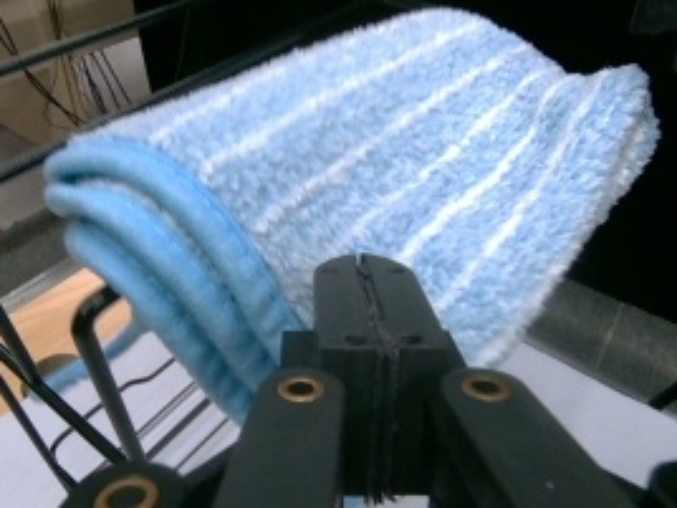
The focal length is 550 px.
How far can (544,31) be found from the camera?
99.0 cm

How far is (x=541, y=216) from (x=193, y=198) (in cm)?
8.9

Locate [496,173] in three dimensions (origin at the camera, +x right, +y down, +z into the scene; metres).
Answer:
(0.041, -0.021, 0.146)

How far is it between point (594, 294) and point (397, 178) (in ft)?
4.36

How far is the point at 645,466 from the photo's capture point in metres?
0.38

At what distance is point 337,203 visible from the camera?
11.7 cm

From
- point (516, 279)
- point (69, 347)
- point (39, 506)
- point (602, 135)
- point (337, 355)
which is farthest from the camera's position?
point (69, 347)

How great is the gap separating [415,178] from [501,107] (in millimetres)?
48

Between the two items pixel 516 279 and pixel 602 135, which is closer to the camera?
pixel 516 279

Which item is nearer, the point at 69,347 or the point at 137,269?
the point at 137,269

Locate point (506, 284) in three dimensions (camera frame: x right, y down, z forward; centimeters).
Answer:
(3.8, 0.7, 12.7)

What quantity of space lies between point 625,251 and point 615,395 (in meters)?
0.84

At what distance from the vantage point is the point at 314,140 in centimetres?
12.3

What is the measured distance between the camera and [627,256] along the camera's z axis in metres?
1.17

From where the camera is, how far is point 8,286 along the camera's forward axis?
1.23 metres

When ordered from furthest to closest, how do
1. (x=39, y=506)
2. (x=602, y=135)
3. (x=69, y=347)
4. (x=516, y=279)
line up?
(x=69, y=347) → (x=39, y=506) → (x=602, y=135) → (x=516, y=279)

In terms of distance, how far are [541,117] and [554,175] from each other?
0.02 m

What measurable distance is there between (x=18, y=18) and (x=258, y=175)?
144.2cm

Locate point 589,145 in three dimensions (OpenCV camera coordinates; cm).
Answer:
(6.9, -3.0, 15.8)

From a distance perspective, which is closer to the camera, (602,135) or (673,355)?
(602,135)

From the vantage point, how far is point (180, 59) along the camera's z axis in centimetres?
123.5

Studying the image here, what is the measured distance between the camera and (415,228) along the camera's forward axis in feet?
0.41

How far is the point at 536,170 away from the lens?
15.1cm
